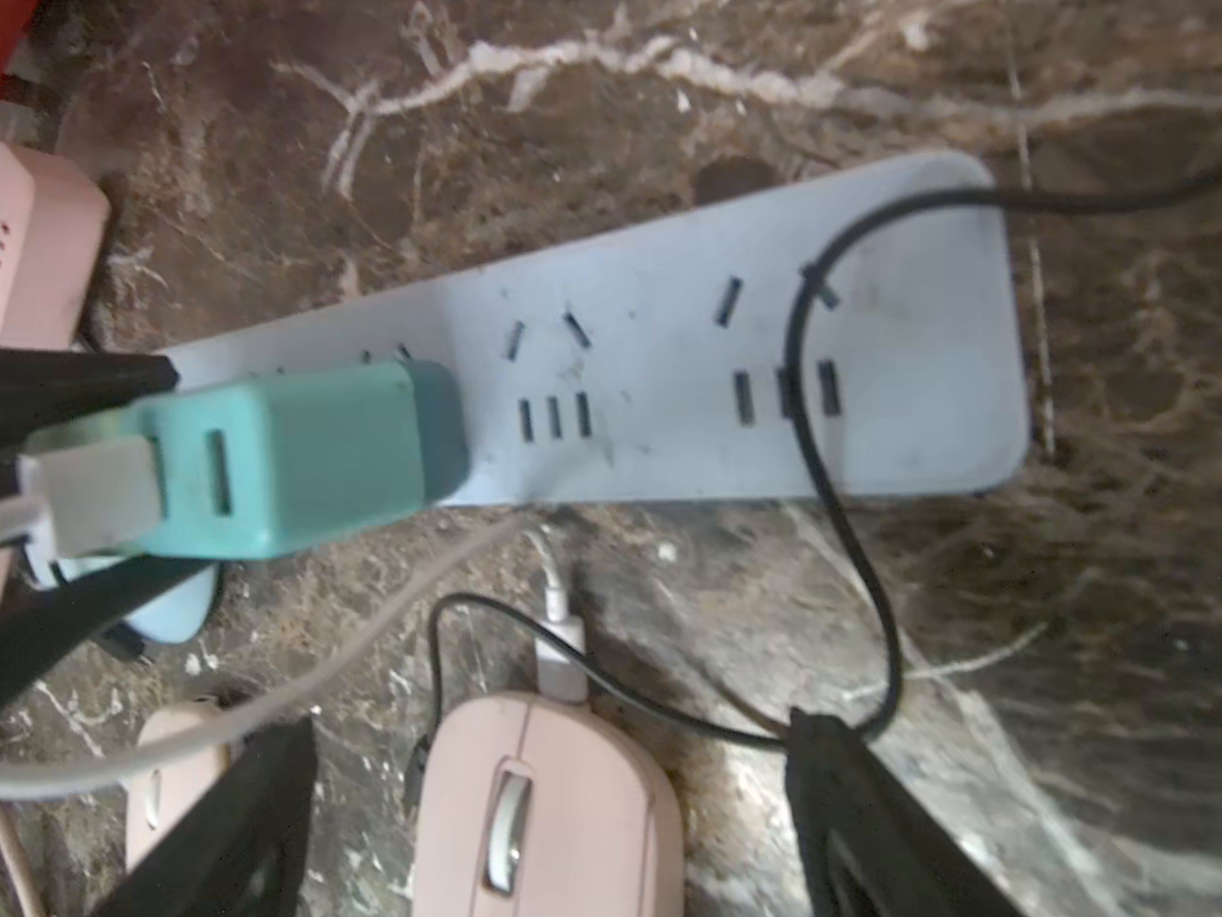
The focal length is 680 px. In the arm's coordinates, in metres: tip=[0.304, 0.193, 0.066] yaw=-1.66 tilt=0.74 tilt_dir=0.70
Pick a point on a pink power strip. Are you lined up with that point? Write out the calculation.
Pink power strip: at (44, 208)
Where the gripper would land if it went straight down: (702, 637)
Error right in the image ~ -0.238 m
Error up in the image ~ 0.108 m
Image right, in the arm's axes = (cos(yaw), sin(yaw)) = (cos(-1.66), sin(-1.66)) = (-0.089, -0.996)
Image up, in the arm's axes = (-sin(yaw), cos(yaw)) = (0.996, -0.089)
Move = error right * image right + error up * image up = -0.238 * (-0.089, -0.996) + 0.108 * (0.996, -0.089) = (0.129, 0.227) m
Target = tip + move = (0.304, 0.193) + (0.129, 0.227) = (0.433, 0.420) m
Distance to move = sqrt(0.129**2 + 0.227**2) = 0.261 m
Lined up (within 0.02 m)? 0.261 >= 0.02, so no
